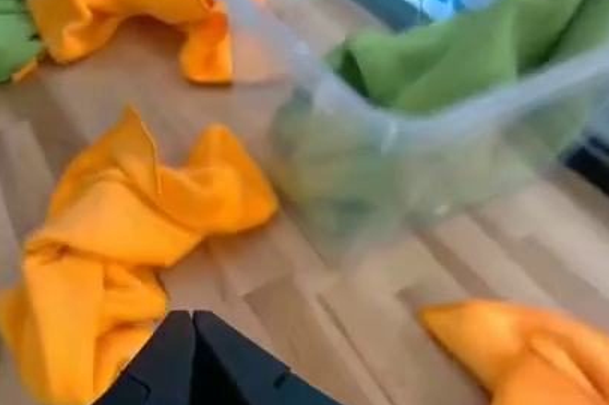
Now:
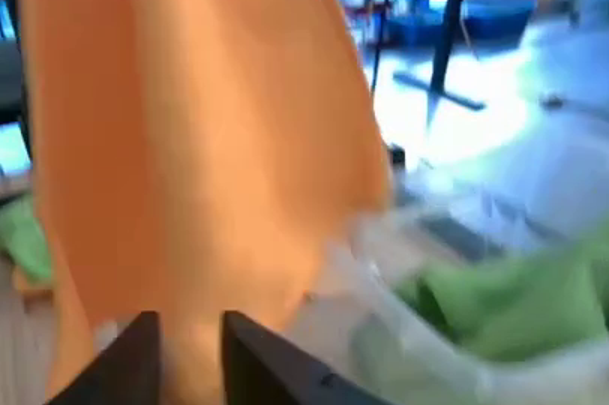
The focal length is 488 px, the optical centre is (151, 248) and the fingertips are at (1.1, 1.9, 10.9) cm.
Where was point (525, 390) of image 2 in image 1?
[431, 134]
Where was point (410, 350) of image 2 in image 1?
[322, 109]
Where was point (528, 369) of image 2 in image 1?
[437, 116]
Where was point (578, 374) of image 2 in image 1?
[482, 115]
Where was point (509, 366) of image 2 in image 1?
[418, 117]
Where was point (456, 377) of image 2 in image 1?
[365, 131]
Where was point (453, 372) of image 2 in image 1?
[363, 127]
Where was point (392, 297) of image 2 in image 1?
[312, 61]
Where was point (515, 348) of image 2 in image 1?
[429, 105]
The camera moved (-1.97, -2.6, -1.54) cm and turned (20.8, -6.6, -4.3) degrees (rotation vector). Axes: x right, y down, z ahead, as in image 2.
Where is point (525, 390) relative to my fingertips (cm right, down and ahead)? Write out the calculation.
Match in image 1: (431, 134)
Lens distortion: small
With the camera's turn undone = (431, 134) rotated by (-20.8, 6.6, 4.3) degrees = (510, 337)
Shift in y = 337 - 390 = -53 px
Pixels from centre = 337 - 248 = 89 px
Depth = (focal length · move down - pixels from centre · move ahead) / shift = (488 · (-2.6) - 89 · (-1.54)) / (-53) = (-1268.8 - (-137.06)) / (-53) = -1131.74 / (-53) = 21.4 cm
Right of the camera ≈ 16.6 cm
Down from the camera ≈ 6.3 cm
From the fingertips = (right, down, depth) - fingertips = (16.6, 6.3, 21.4) - (1.1, 1.9, 10.9) = (15.5, 4.4, 10.5) cm
If I closed now, would that point be between the fingertips? no
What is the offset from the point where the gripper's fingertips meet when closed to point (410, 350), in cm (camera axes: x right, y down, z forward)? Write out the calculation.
Match in image 1: (322, 109)
Lens distortion: small
With the camera's turn undone = (322, 109) rotated by (-20.8, 6.6, 4.3) degrees = (385, 303)
Shift in y = 303 - 350 = -47 px
Pixels from centre = 303 - 248 = 55 px
Depth = (focal length · move down - pixels from centre · move ahead) / shift = (488 · (-2.6) - 55 · (-1.54)) / (-47) = (-1268.8 - (-84.7)) / (-47) = -1184.1 / (-47) = 25.2 cm
Right of the camera = (x - centre x) · depth / focal length = (410 - 151) · 25.2 / 488 = 13.4 cm
Down from the camera = (y - centre y) · depth / focal length = (350 - 248) · 25.2 / 488 = 5.3 cm
From the fingertips = (right, down, depth) - fingertips = (13.4, 5.3, 25.2) - (1.1, 1.9, 10.9) = (12.3, 3.4, 14.3) cm
If I closed now, would that point be between the fingertips? no
